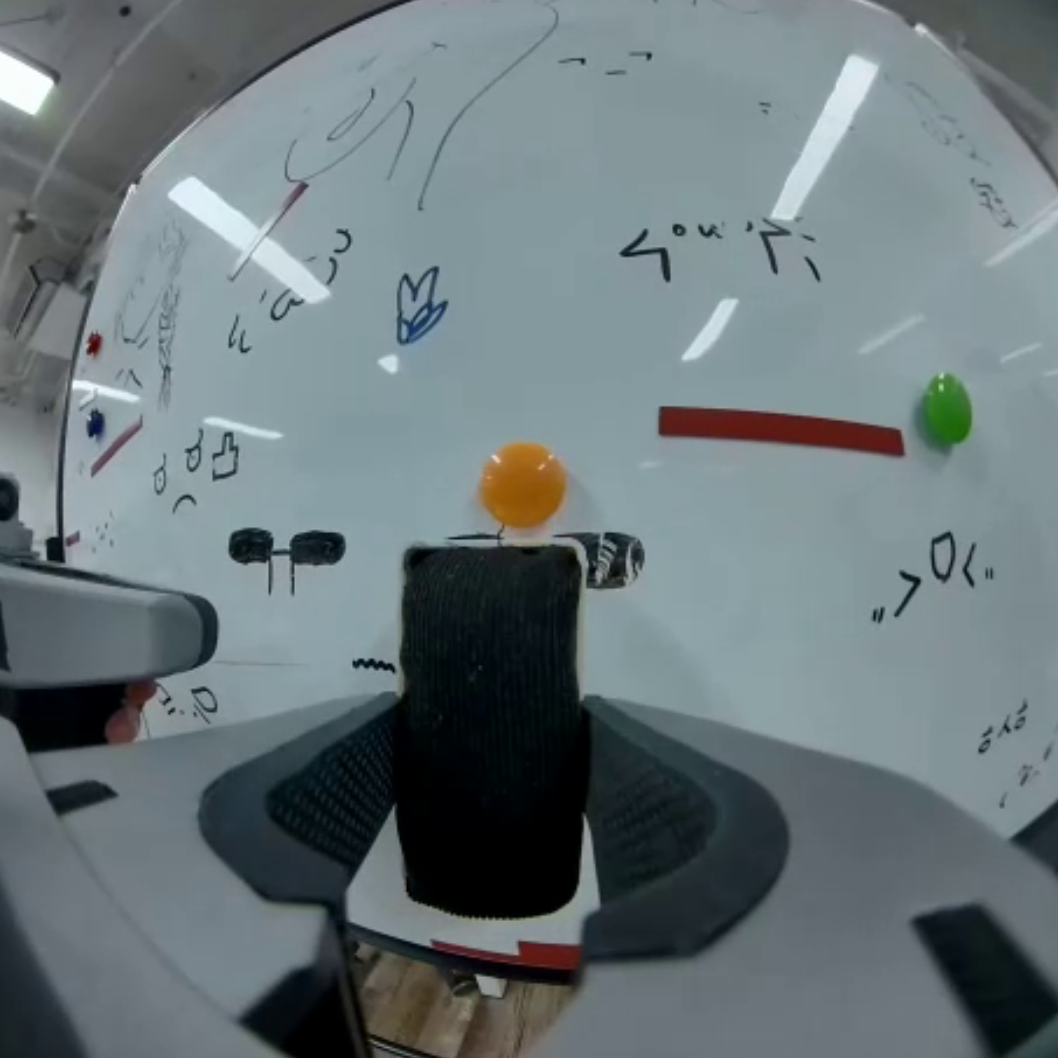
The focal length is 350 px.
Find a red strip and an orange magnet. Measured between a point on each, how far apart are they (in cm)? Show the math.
Red strip: at (676, 421), depth ≈ 11.3 cm
Orange magnet: at (524, 484), depth ≈ 11.8 cm
Offset across the image ≈ 5.9 cm
Depth offset = 11.8 - 11.3 = 0.5 cm
Distance = √(offset across the image² + depth offset²) = √(5.9² + 0.5²) = 5.9 cm
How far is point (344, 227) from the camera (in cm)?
15.0
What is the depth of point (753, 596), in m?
0.107
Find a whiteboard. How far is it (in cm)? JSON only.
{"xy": [477, 213], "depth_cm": 13.1}
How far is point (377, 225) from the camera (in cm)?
14.5
